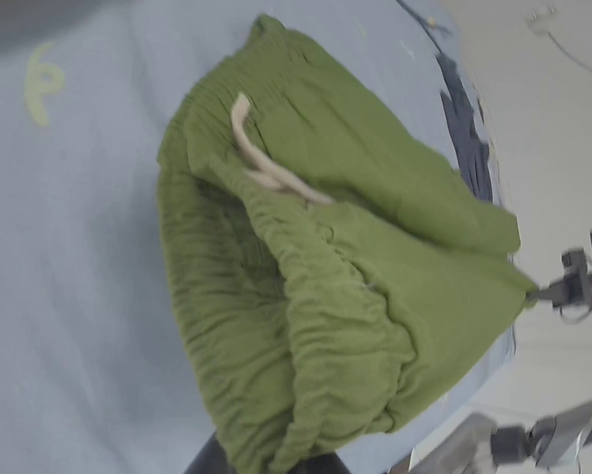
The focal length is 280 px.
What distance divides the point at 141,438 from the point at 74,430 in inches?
1.26

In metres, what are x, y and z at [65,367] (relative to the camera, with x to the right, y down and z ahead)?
(-0.097, 0.053, 0.085)

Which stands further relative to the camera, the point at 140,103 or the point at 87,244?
the point at 140,103

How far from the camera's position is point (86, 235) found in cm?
10.4

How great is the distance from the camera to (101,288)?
0.10 metres

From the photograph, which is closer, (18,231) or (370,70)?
(18,231)

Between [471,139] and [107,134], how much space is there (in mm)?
808

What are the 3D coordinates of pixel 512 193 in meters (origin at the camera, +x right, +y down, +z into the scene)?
(0.808, -0.180, 0.908)

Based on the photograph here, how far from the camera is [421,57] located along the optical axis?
0.57m

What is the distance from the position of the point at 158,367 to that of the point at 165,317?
2.5cm

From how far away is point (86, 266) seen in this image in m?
0.10

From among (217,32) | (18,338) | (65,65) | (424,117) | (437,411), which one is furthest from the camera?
(424,117)

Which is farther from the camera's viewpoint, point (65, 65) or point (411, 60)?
point (411, 60)

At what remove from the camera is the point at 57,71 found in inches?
4.02

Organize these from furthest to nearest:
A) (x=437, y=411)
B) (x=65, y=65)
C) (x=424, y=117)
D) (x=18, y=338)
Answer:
(x=424, y=117) > (x=437, y=411) > (x=65, y=65) > (x=18, y=338)

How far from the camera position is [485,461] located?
14.32 inches

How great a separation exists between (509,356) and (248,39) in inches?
41.70

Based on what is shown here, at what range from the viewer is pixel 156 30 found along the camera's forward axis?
14.5 cm

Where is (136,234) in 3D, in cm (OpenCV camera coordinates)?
(-7.6, -0.3, 12.0)

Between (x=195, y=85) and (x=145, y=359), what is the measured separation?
0.526 feet

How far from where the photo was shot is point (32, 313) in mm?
81

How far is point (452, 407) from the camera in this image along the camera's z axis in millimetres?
365

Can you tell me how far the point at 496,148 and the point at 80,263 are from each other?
4.327 feet
